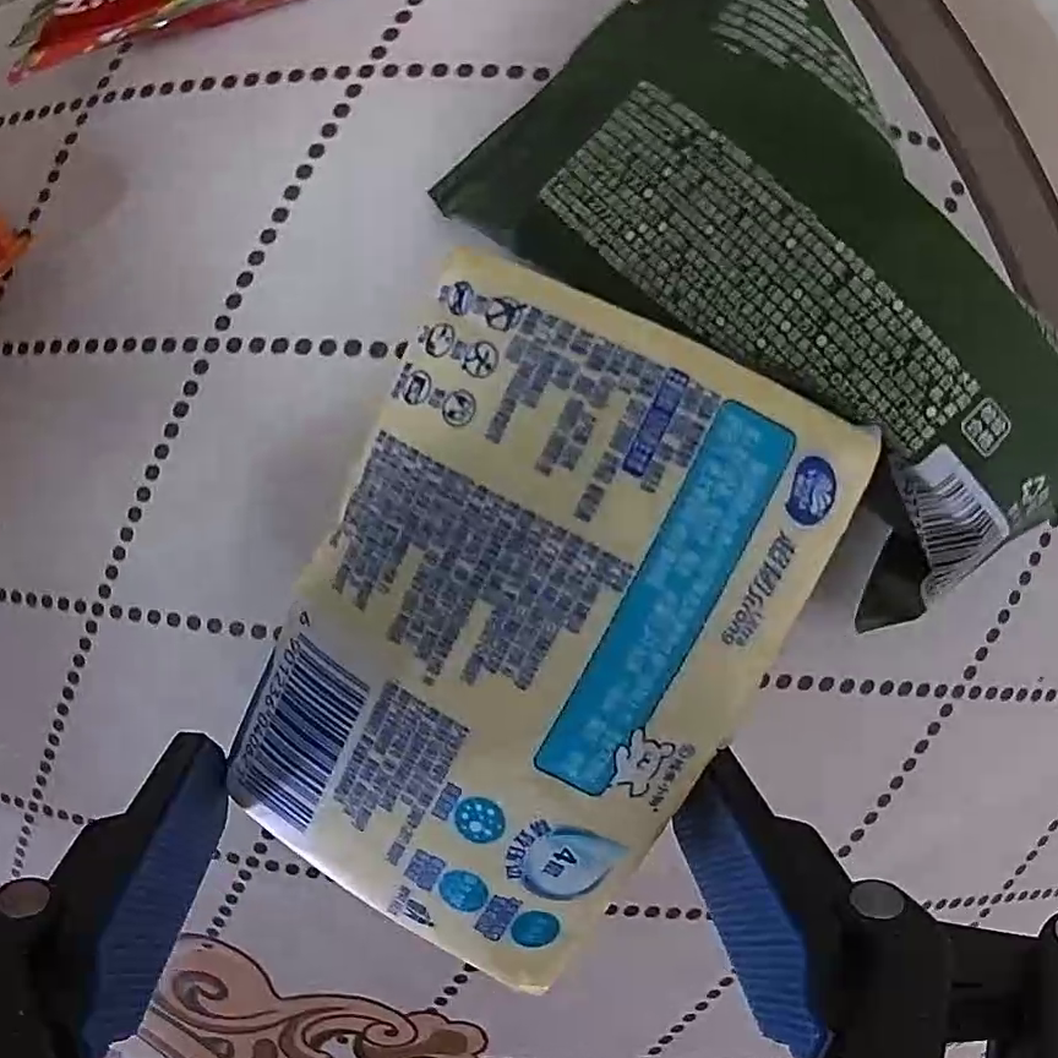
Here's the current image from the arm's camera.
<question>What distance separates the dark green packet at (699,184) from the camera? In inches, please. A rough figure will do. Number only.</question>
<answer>4</answer>
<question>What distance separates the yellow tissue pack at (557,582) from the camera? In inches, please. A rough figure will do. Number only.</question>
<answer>4</answer>
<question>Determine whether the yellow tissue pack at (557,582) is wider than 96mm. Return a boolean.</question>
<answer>false</answer>
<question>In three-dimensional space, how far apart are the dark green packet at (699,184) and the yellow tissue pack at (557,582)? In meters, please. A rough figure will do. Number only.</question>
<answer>0.08</answer>
